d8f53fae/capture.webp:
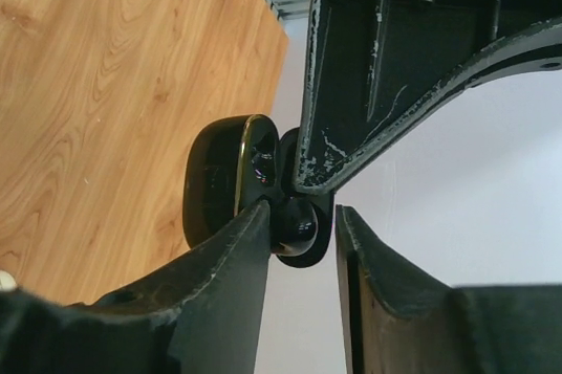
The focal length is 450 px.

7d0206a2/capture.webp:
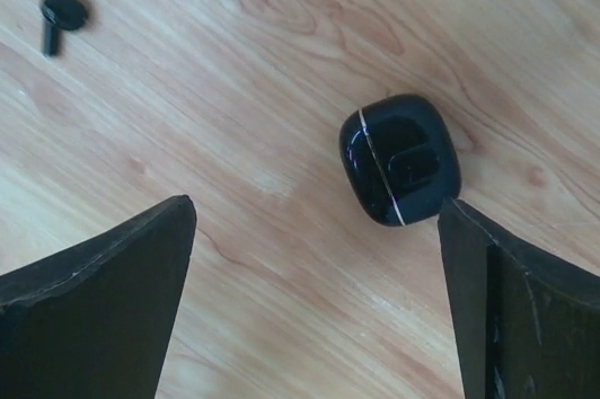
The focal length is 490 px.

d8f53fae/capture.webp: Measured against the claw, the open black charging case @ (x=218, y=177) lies left.
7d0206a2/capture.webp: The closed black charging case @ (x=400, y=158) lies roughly 2.3 in from the fingertips.
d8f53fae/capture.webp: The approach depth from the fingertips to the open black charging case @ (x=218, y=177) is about 0.4 in.
